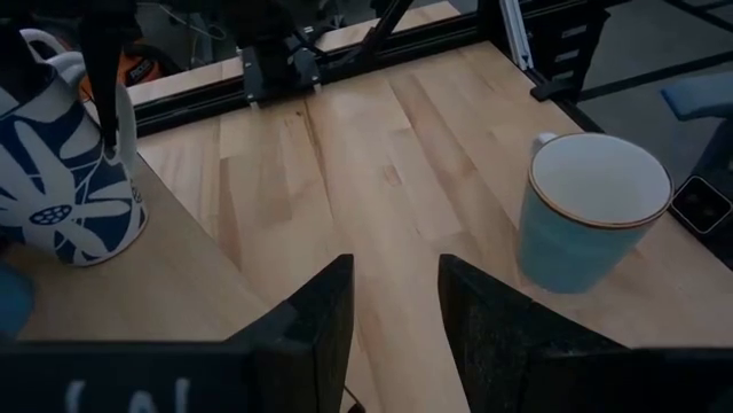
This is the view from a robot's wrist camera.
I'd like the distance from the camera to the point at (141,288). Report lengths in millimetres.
232 mm

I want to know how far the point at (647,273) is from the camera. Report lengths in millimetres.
344 mm

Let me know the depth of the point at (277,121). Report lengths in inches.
22.7 in

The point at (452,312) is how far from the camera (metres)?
0.093 m

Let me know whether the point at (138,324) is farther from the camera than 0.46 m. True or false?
false

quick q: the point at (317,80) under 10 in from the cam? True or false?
false

